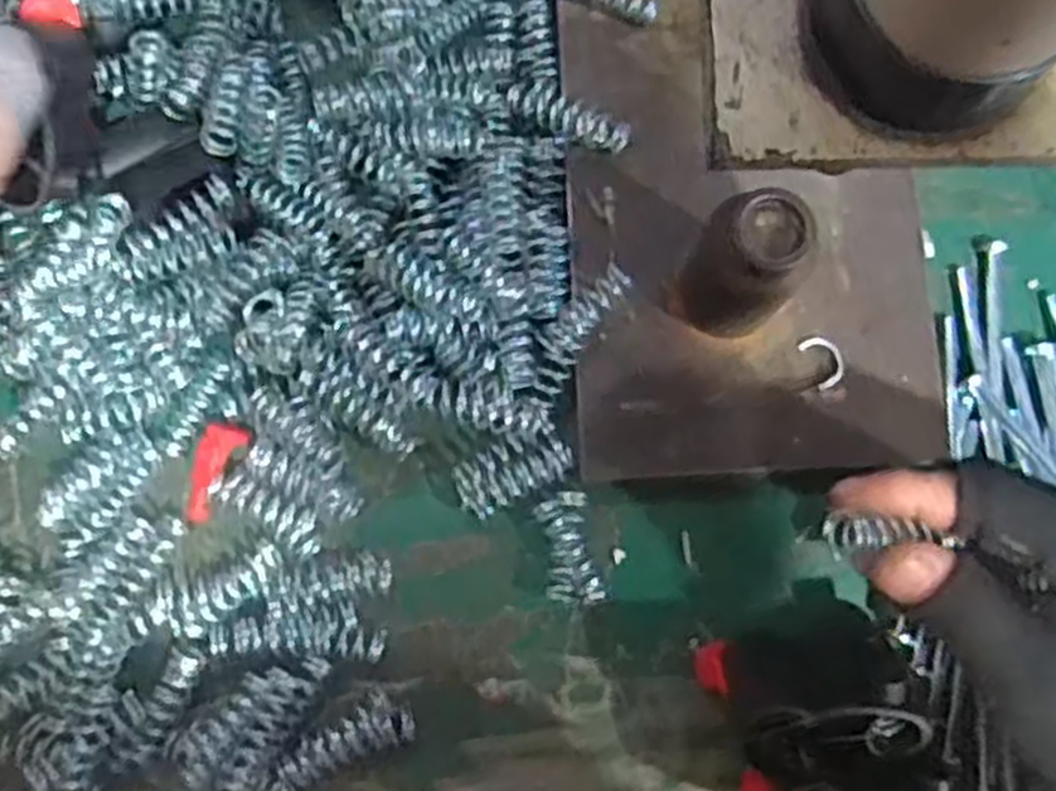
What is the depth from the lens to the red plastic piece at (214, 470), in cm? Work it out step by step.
Edges: (241, 425), (187, 521)
Real size parallel to the image plane ≈ 4.3 cm
Size in the image = √((241 − 187)² + (521 − 425)²) = 110 px
Focal length ≈ 990 px
Depth = focal length × real size ÷ size in the image = 990 × 4.3 ÷ 110 = 38.7 cm
